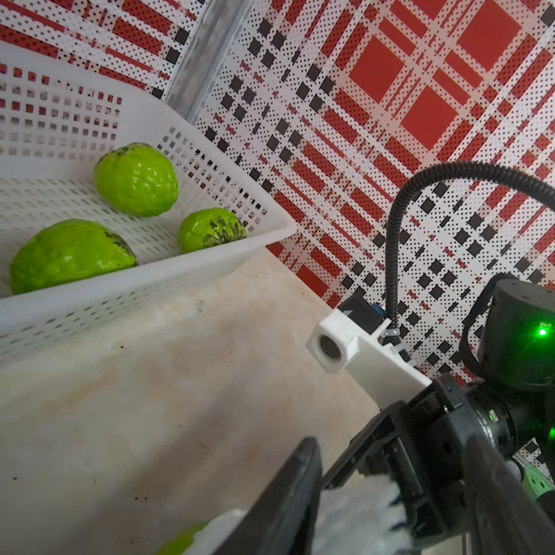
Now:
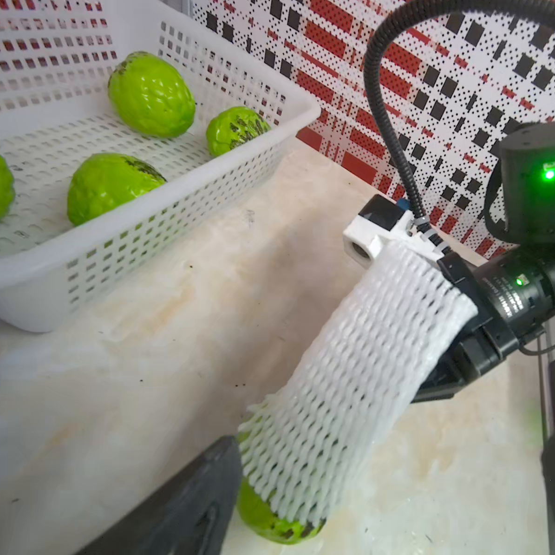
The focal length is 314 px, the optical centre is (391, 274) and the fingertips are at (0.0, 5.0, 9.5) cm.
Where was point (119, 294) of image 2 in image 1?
[27, 364]
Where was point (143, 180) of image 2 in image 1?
[115, 253]
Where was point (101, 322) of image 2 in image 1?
out of view
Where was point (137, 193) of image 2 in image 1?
[105, 264]
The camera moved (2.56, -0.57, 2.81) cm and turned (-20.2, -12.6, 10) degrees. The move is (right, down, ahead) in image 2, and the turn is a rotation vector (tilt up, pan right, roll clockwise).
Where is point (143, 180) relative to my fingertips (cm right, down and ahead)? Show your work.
Same point in image 1: (115, 253)
Lens distortion: small
Corrected for the turn = (115, 253) rotated by (20.2, 12.6, -10) degrees = (199, 187)
Disparity in x = 199 - 143 = 56 px
Pixels from centre = 199 - 391 = -192 px
Depth = (focal length · move right - pixels from centre · move ahead) / disparity = (314 · 2.56 - (-192) · 2.81) / 56 = (803.84 - (-539.52)) / 56 = 1343.36 / 56 = 24.0 cm
Right of the camera ≈ -19.1 cm
Down from the camera ≈ -6.8 cm
From the fingertips = (right, down, depth) - fingertips = (-19.1, -6.8, 24.0) - (0.0, 5.0, 9.5) = (-19.1, -11.8, 14.5) cm
Between the fingers? no
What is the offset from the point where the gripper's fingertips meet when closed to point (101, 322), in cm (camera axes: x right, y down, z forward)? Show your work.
Same point in image 1: out of view, so can't triangulate
Depth ≈ 23.0 cm
Right of the camera ≈ -21.4 cm
Down from the camera ≈ 3.3 cm
From the fingertips = (right, down, depth) - fingertips = (-21.4, 3.3, 23.0) - (0.0, 5.0, 9.5) = (-21.4, -1.7, 13.5) cm
Between the fingers? no
